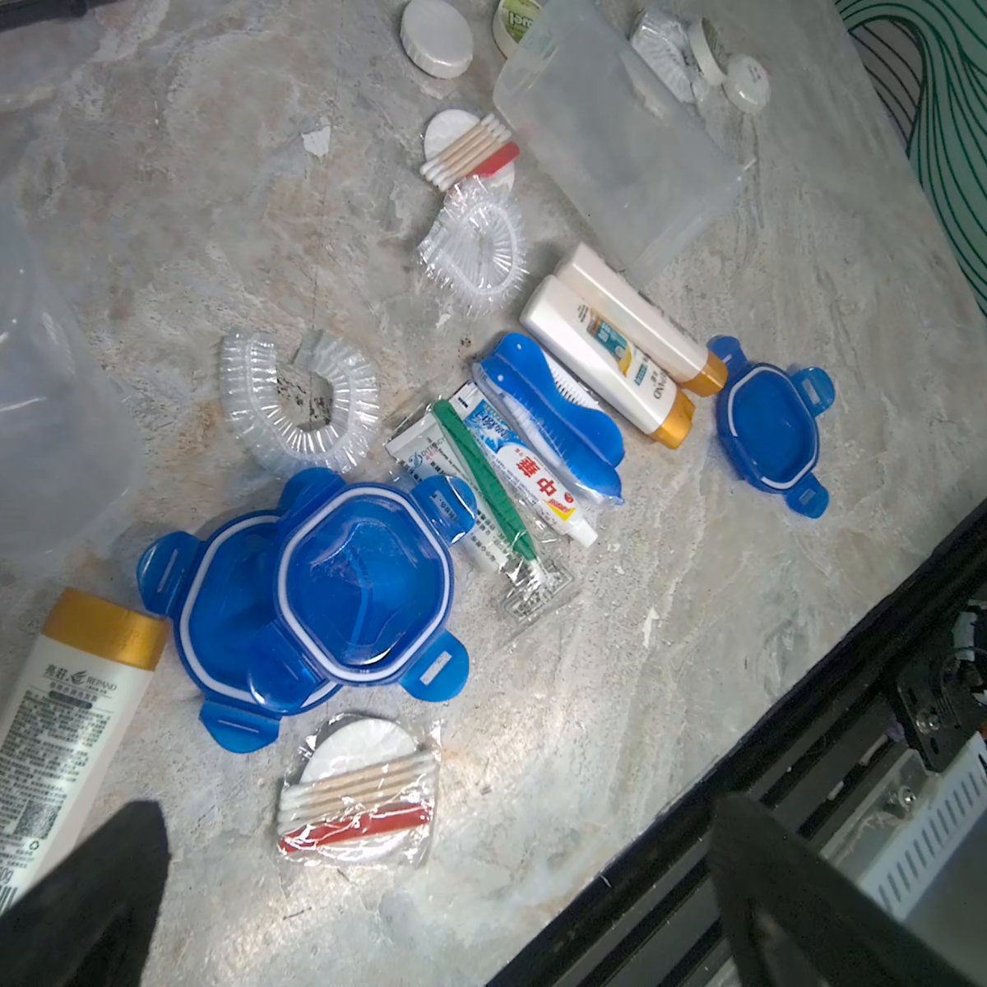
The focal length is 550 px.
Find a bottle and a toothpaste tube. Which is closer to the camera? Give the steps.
Bottle: pixel (11, 831), depth ~ 19.1 cm
Toothpaste tube: pixel (526, 474), depth ~ 30.0 cm
Depths: 19.1 < 30.0
Closer to the camera: bottle
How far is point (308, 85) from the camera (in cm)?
30.6
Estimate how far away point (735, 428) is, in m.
0.37
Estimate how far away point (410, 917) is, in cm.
25.3
